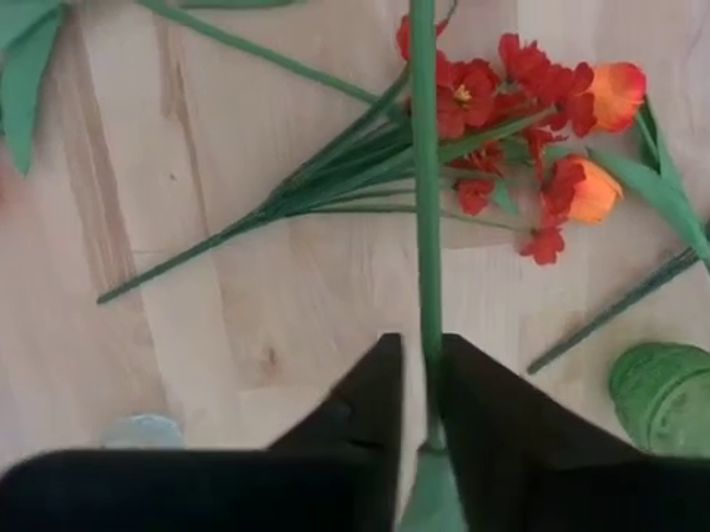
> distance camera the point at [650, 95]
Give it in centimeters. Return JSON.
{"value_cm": 27.2}
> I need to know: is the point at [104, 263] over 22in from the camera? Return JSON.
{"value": false}
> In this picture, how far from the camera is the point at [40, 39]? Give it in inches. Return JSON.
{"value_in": 9.7}
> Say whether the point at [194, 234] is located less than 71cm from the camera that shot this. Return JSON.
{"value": true}
